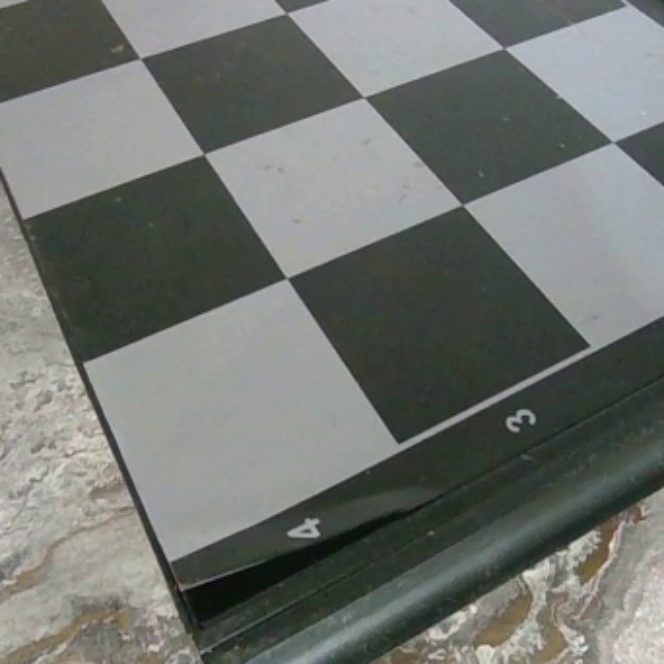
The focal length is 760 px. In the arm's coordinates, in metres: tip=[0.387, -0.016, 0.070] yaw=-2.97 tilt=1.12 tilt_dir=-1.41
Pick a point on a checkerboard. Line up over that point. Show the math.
Checkerboard: pixel (381, 193)
Going straight down, the gripper lands at: (339, 653)
Offset right in the picture: about 0.011 m
Offset up in the picture: about 0.088 m
Picture right, in the arm's axes = (cos(yaw), sin(yaw)) = (cos(-2.97), sin(-2.97)) = (-0.985, -0.171)
Picture up, in the arm's axes = (-sin(yaw), cos(yaw)) = (0.171, -0.985)
Move = offset right * picture right + offset up * picture up = 0.011 * (-0.985, -0.171) + 0.088 * (0.171, -0.985) = (0.004, -0.089) m
Target = tip + move = (0.387, -0.016) + (0.004, -0.089) = (0.391, -0.105) m
Distance to move = sqrt(0.004^2 + (-0.089)^2) = 0.089 m
Lined up to begin with (within 0.02 m)? 0.089 >= 0.02, so no
